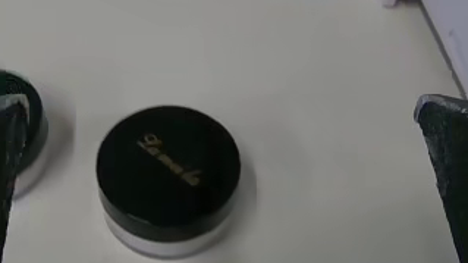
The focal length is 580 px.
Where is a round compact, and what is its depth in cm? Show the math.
Location: (167, 166)
Endpoints: (168, 106), (168, 257)
Apparent size = 257 - 106 = 151 px
Real size: about 5.6 cm
Distance from the camera = focal length * real size / apparent size = 580 * 5.6 / 151 = 21.5 cm
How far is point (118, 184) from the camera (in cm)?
20.1
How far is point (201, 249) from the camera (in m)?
0.208
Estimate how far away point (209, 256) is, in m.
0.206
